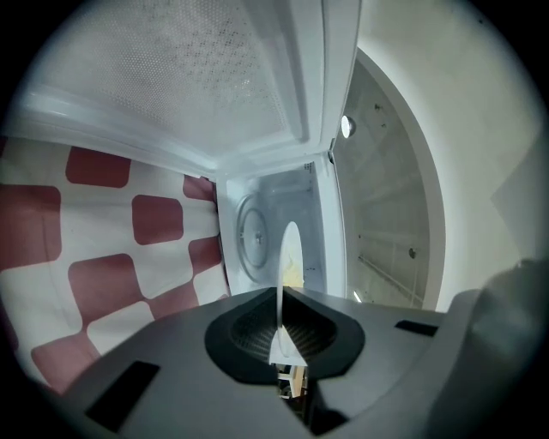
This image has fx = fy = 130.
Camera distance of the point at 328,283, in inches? Looks like 8.2 in.
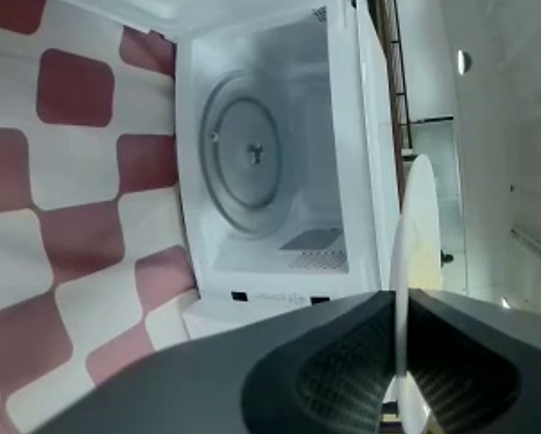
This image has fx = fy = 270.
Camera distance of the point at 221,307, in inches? Looks like 13.9 in.
